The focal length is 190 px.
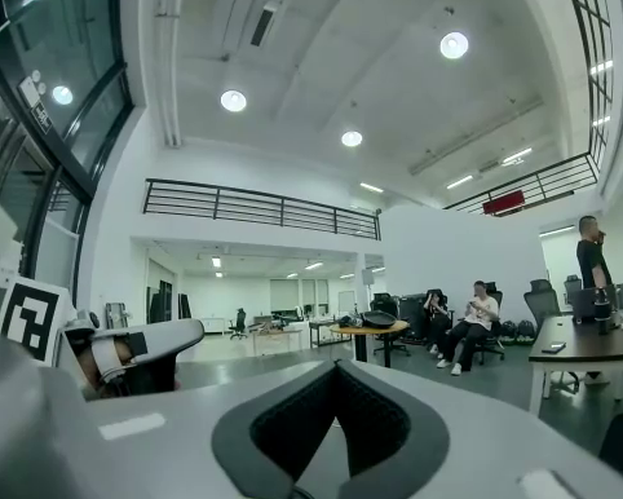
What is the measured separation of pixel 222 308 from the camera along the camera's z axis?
275.08 inches

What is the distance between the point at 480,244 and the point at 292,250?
4.011 meters

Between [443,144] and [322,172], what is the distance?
4.194 m

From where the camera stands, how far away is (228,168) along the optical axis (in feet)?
14.543

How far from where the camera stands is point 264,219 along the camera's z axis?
445.1 cm

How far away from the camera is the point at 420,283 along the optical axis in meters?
3.910

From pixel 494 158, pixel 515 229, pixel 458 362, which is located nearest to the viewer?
pixel 458 362

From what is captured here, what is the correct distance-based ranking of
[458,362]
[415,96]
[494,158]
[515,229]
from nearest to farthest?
[458,362], [515,229], [415,96], [494,158]

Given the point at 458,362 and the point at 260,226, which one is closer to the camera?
the point at 458,362

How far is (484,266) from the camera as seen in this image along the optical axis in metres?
2.802

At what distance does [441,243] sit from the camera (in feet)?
11.951

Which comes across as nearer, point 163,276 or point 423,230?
point 423,230

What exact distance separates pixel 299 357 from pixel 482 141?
822.9 cm

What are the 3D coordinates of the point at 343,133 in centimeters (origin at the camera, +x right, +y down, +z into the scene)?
(85.5, -345.3, 535.8)

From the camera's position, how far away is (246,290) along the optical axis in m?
7.437

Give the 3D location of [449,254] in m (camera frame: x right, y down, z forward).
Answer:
(2.842, 0.051, 3.451)

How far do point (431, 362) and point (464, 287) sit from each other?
1740mm

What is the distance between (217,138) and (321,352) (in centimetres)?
558.9

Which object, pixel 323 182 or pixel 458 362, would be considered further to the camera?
pixel 323 182

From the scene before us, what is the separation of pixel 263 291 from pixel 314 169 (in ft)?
15.939

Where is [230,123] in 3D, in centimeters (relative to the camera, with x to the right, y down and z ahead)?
(-211.6, -320.7, 450.1)

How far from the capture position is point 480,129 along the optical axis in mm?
4249

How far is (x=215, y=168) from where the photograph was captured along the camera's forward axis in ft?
14.119
